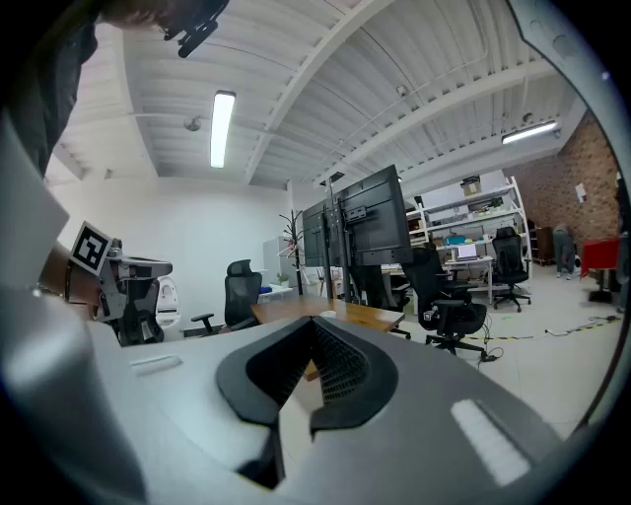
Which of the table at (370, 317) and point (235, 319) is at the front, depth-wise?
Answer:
The table at (370, 317).
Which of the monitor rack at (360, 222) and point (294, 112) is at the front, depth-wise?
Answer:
The monitor rack at (360, 222).
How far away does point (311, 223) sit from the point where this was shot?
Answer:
154.6 cm.
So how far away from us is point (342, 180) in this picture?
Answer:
315.8 cm.
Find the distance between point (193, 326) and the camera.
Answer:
173.0 cm.
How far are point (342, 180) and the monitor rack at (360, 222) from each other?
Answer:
250.7 cm.
